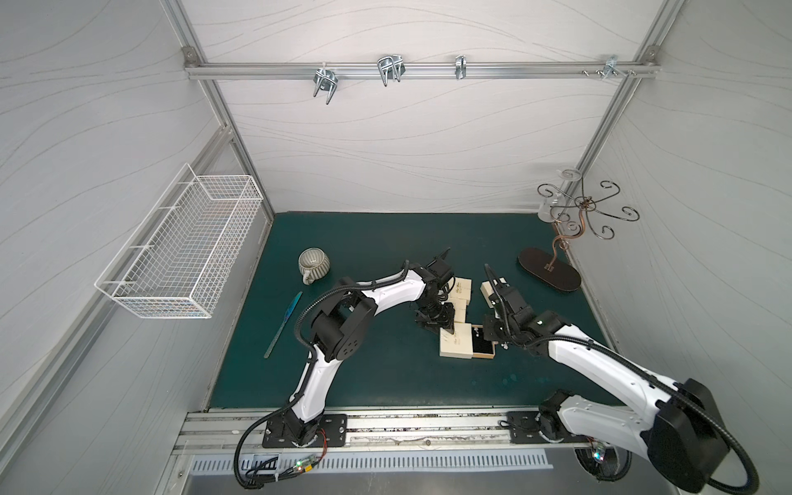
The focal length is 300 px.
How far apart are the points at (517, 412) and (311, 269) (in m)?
0.71
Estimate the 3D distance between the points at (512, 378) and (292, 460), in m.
0.59
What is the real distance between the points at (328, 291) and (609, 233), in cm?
70.0
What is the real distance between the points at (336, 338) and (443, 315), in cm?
36.7
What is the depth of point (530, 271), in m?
1.05
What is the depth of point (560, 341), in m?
0.55
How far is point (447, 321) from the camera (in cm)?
80.0
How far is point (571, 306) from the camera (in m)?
1.00
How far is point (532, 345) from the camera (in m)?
0.59
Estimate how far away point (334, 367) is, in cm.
58.2
